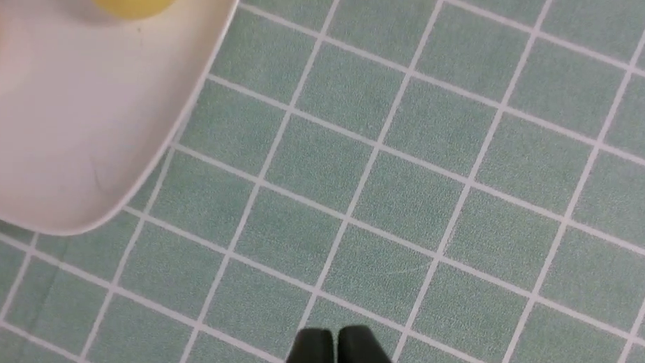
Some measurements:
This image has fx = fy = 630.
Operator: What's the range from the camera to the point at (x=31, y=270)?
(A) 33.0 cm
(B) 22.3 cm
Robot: A
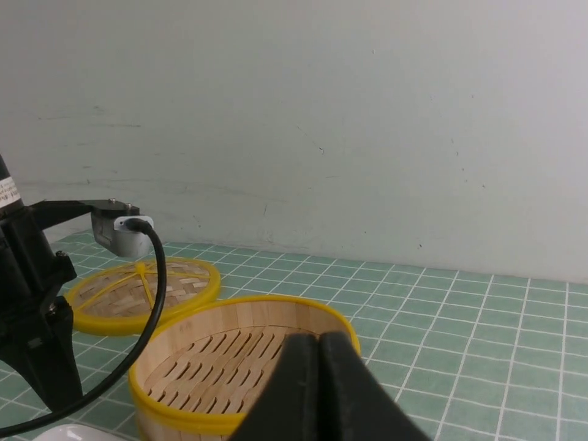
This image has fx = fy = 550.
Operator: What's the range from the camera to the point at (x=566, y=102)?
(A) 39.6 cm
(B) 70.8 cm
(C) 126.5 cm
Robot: B
